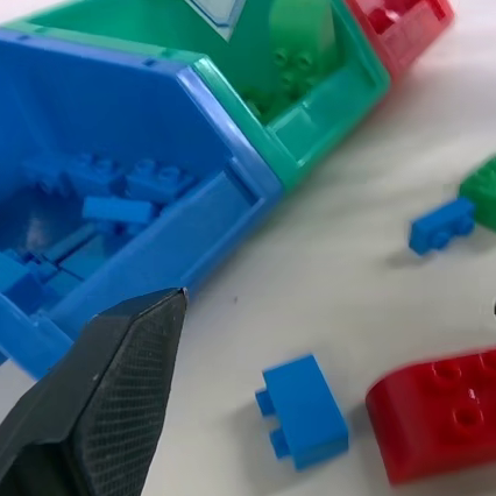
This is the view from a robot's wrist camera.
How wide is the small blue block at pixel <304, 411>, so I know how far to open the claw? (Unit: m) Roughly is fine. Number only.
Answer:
0.02
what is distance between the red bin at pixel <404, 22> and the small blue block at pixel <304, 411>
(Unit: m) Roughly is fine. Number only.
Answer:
0.27
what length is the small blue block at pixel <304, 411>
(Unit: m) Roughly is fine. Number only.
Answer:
0.03
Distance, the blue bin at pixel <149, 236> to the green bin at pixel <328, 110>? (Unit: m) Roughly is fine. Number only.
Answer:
0.13
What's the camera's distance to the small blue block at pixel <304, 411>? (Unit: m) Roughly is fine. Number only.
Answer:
0.15
